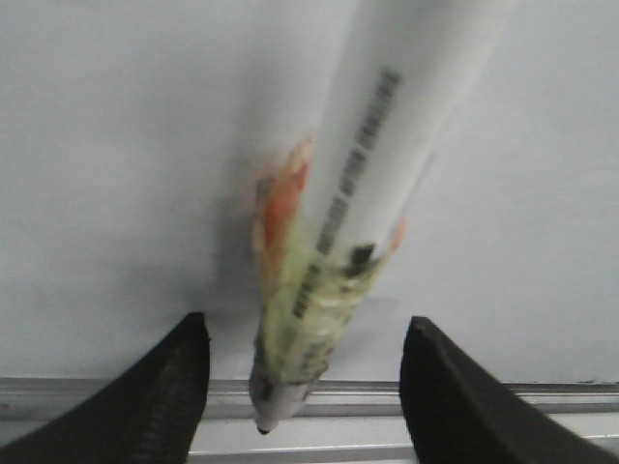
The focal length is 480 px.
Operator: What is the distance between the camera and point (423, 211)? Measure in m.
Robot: 0.108m
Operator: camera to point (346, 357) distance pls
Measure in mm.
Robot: 160mm
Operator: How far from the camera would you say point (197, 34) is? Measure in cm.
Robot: 7.3cm
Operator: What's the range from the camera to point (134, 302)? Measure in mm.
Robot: 122mm
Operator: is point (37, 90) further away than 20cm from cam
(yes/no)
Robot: No
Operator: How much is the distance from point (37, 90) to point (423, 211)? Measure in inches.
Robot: 3.1in
